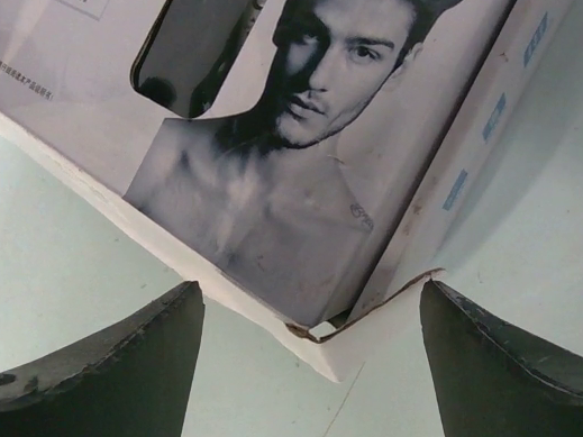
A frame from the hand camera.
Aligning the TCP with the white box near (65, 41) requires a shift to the left.
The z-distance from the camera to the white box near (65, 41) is 20.4cm.
